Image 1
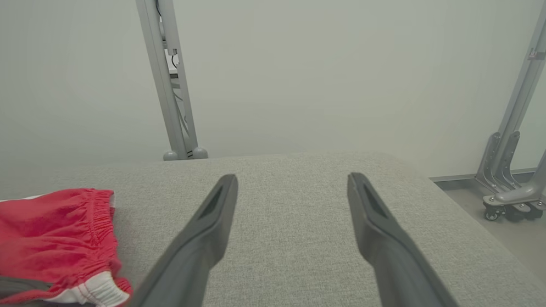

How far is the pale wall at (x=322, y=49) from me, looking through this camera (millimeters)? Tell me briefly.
681 millimeters, roughly.
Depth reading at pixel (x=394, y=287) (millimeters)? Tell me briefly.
65 millimeters.
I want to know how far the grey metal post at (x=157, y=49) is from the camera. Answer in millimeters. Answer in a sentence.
That's 654 millimeters.
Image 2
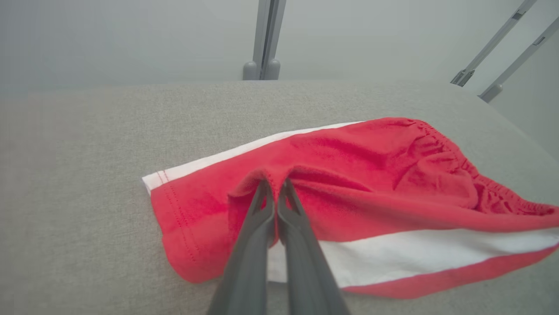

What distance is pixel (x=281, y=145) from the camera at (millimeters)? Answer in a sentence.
It's 224 millimeters away.
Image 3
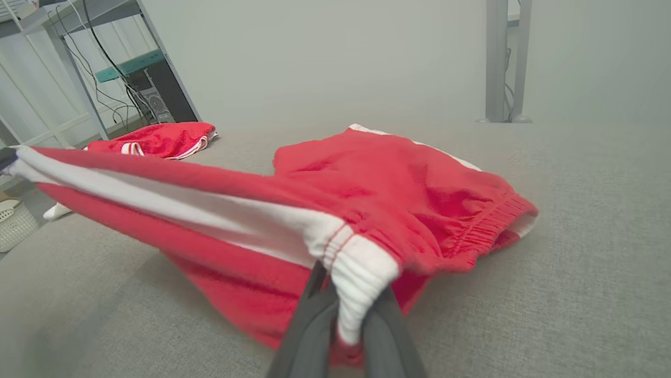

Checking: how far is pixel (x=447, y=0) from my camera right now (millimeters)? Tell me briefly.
616 millimeters.
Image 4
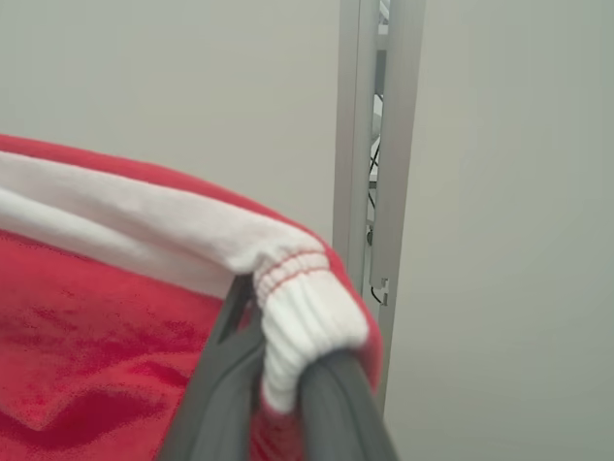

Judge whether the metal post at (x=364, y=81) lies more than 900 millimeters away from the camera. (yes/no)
No
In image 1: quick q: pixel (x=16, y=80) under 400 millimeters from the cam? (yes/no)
No
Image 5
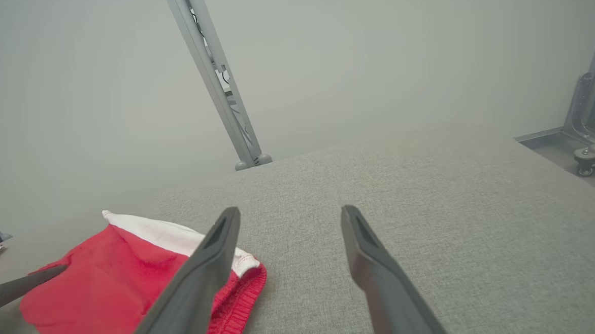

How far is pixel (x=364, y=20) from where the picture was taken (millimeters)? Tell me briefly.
619 millimeters.
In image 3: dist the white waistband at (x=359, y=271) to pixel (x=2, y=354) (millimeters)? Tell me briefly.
Close to 381 millimeters.
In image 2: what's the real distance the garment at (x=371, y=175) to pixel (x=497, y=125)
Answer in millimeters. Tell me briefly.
Roughly 413 millimeters in a straight line.
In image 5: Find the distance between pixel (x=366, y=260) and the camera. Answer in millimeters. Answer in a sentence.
Its depth is about 80 millimeters.
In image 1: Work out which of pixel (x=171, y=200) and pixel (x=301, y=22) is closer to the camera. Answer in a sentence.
Pixel (x=171, y=200) is in front.
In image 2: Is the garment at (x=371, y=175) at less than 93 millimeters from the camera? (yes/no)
No
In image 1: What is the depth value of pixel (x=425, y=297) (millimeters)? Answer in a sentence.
It's roughly 58 millimeters from the lens.
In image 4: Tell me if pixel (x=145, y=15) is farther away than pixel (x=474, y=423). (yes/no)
No
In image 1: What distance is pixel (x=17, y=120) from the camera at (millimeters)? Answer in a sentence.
Pixel (x=17, y=120) sits about 674 millimeters away.
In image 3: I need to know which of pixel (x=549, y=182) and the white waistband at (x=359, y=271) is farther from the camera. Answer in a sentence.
That's pixel (x=549, y=182).
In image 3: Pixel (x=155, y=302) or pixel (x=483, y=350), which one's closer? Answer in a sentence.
It's pixel (x=483, y=350).
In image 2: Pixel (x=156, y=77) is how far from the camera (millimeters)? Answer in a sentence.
That's 523 millimeters.
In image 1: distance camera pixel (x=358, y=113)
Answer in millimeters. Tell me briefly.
About 757 millimeters.
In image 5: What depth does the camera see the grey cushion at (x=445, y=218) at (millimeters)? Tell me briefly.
Approximately 235 millimeters.
